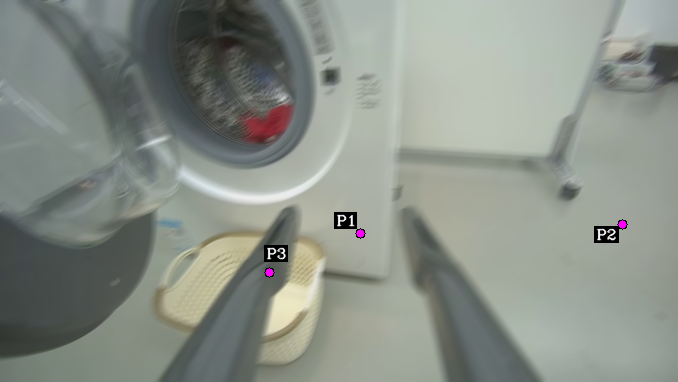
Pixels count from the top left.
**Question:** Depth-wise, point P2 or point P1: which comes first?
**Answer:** point P1

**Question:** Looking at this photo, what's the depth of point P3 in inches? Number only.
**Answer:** 2.8

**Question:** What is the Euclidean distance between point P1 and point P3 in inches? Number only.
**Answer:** 17.9

